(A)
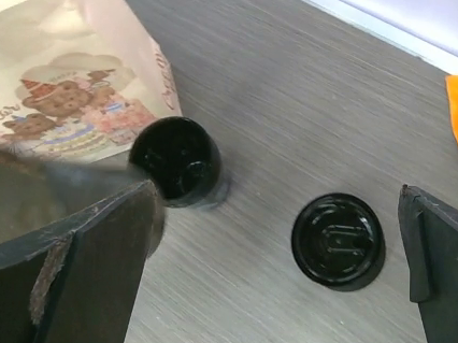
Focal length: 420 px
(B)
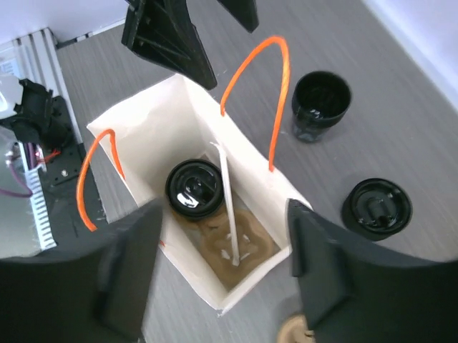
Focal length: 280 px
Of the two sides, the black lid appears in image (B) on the right.
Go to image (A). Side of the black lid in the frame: right.
